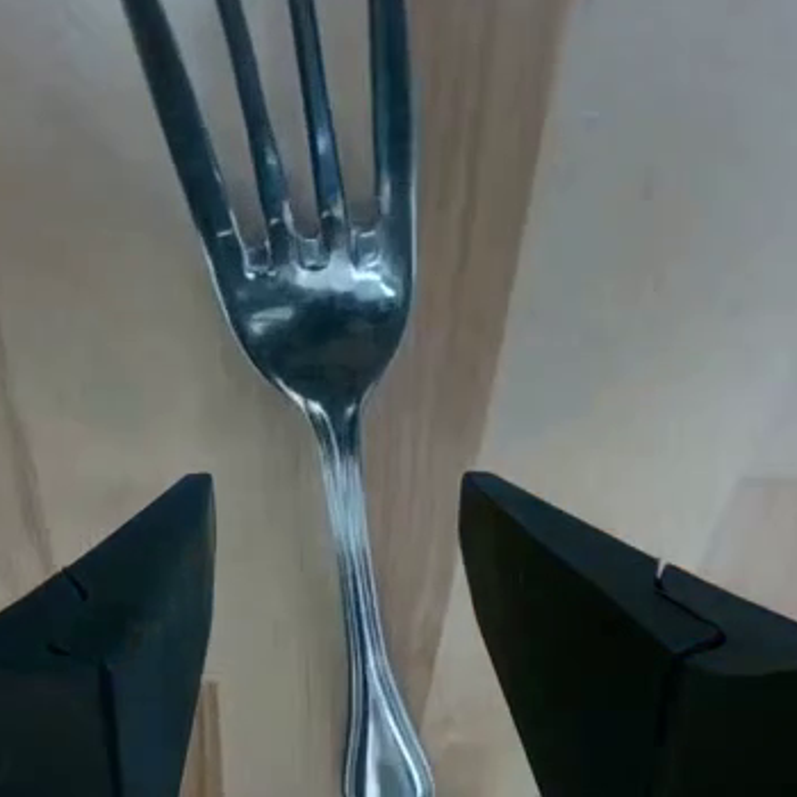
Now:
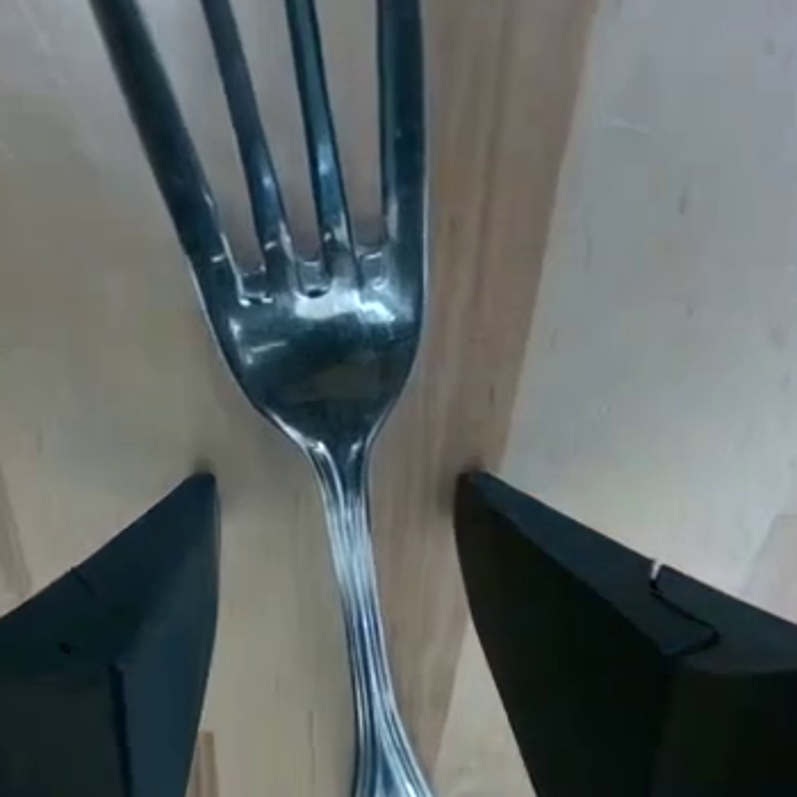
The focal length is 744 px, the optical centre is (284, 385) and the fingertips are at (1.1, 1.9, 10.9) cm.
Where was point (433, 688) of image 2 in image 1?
[422, 645]
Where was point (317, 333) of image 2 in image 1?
[316, 305]
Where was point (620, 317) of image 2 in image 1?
[590, 294]
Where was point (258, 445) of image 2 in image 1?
[260, 406]
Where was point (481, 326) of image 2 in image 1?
[465, 302]
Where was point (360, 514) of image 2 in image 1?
[354, 473]
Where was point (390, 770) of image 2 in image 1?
[383, 729]
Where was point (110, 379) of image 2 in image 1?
[126, 345]
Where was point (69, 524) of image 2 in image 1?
[85, 482]
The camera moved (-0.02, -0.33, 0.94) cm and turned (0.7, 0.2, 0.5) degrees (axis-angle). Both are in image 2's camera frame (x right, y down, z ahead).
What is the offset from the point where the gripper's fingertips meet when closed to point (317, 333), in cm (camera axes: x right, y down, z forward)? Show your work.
In image 1: (316, 305)
Lens distortion: small
With the camera's turn undone = (316, 305) rotated by (-0.7, -0.2, -0.5) degrees = (313, 314)
Parallax in y = 314 - 333 = -19 px
Pixels from centre = 314 - 385 = -71 px
Depth = (focal length · move down - pixels from centre · move ahead) / parallax = (744 · (-0.33) - (-71) · 0.94) / (-19) = (-245.52 - (-66.74)) / (-19) = -178.78 / (-19) = 9.4 cm
Right of the camera = (x - centre x) · depth / focal length = (317 - 284) · 9.4 / 744 = 0.4 cm
Down from the camera = (y - centre y) · depth / focal length = (333 - 385) · 9.4 / 744 = -0.7 cm
Offset = (right, down, depth) - fingertips = (0.4, -0.7, 9.4) - (1.1, 1.9, 10.9) = (-0.7, -2.6, -1.5) cm
If I closed now, would that point be between the fingertips? no
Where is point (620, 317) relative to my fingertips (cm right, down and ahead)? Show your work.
In image 1: (590, 294)
Lens distortion: small
With the camera's turn undone = (590, 294) rotated by (-0.7, -0.2, -0.5) degrees = (586, 301)
Parallax in x = 586 - 620 = -34 px
Pixels from centre = 586 - 284 = 302 px
Depth = (focal length · move right - pixels from centre · move ahead) / parallax = (744 · (-0.02) - 302 · 0.94) / (-34) = (-14.88 - 283.88) / (-34) = -298.76 / (-34) = 8.8 cm
Right of the camera = (x - centre x) · depth / focal length = (620 - 284) · 8.8 / 744 = 4.0 cm
Down from the camera = (y - centre y) · depth / focal length = (317 - 385) · 8.8 / 744 = -0.8 cm
Offset = (right, down, depth) - fingertips = (4.0, -0.8, 8.8) - (1.1, 1.9, 10.9) = (2.9, -2.7, -2.1) cm
If I closed now, would that point be between the fingertips? no
